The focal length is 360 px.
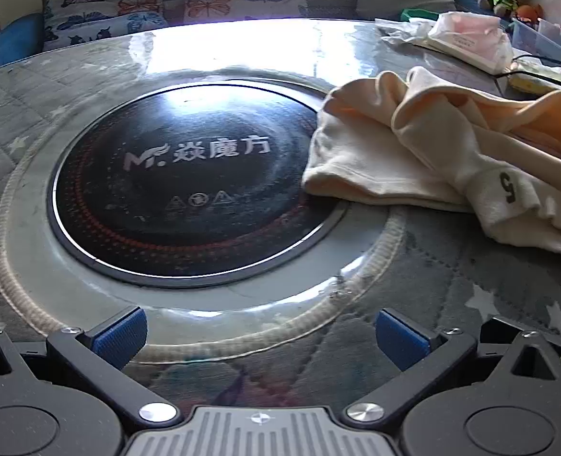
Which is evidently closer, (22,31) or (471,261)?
(471,261)

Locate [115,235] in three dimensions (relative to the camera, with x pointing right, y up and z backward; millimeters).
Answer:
(-104, -5, -208)

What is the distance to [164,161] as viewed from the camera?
0.257 metres

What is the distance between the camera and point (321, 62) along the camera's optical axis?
383mm

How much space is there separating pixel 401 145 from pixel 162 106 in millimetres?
219

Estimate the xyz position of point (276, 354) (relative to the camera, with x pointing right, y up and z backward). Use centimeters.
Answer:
(-0.1, -5.9, -15.9)

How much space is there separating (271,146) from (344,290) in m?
0.137

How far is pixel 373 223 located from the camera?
221mm

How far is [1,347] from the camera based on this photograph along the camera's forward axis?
69 millimetres

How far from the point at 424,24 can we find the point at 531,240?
43.4 centimetres

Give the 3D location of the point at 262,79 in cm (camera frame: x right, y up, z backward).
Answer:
(-1.7, 15.4, -34.9)

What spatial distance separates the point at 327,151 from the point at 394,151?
0.055 m

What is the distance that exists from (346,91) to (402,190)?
0.113 metres

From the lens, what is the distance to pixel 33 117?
0.985ft

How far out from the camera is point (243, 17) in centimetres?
147.0

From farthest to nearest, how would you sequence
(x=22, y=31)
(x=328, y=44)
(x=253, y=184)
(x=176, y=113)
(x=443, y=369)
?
(x=22, y=31) > (x=328, y=44) > (x=176, y=113) > (x=253, y=184) > (x=443, y=369)

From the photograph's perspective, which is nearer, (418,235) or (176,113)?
(418,235)

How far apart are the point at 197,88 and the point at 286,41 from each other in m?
0.169

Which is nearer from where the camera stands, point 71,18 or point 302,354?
point 302,354

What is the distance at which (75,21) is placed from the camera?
1.254m

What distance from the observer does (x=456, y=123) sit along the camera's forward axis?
0.228 meters

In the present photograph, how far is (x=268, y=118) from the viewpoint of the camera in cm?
30.1

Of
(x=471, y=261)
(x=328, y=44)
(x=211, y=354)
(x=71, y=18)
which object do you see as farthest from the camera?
(x=71, y=18)
